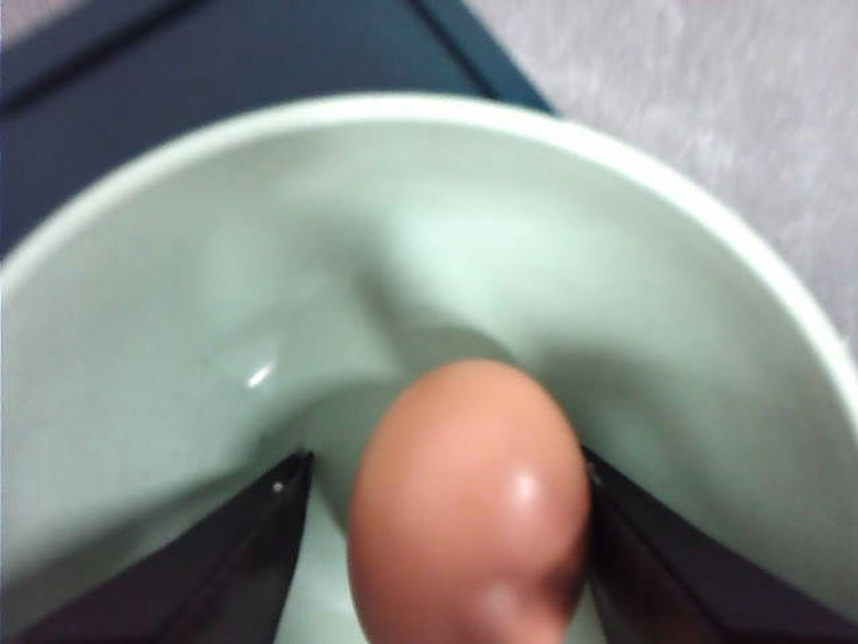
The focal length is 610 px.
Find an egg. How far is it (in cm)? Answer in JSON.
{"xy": [469, 513], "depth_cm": 9.2}
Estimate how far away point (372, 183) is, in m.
0.111
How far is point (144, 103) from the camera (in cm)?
14.6
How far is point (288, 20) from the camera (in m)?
0.155
